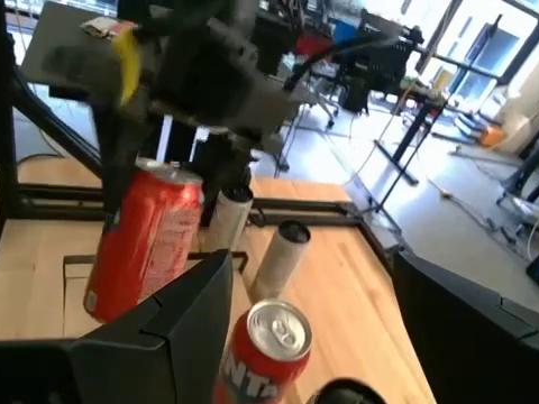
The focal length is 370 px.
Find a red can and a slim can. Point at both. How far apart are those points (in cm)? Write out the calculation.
Red can: at (145, 242), depth ≈ 25.7 cm
Slim can: at (285, 250), depth ≈ 56.2 cm
Offset across the image ≈ 10.8 cm
Depth offset = 56.2 − 25.7 = 30.5 cm
Distance = √(offset across the image² + depth offset²) = √(10.8² + 30.5²) = 32.4 cm
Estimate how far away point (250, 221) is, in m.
0.801
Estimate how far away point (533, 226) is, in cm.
345.4
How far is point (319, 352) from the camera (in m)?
0.601
